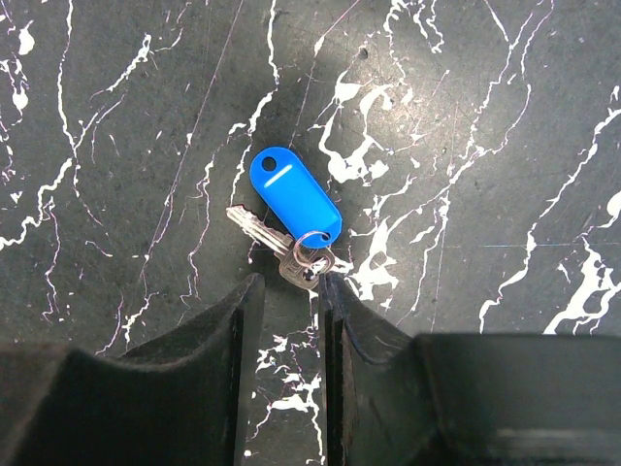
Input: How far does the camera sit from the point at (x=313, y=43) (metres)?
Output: Around 0.144 m.
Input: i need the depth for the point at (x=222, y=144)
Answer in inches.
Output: Around 6.2 in.
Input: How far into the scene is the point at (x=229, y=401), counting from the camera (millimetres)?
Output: Around 76 mm.
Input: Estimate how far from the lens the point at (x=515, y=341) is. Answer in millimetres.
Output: Around 34 mm.
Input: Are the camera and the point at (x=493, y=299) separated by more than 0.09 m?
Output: Yes.
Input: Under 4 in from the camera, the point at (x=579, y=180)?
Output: No.
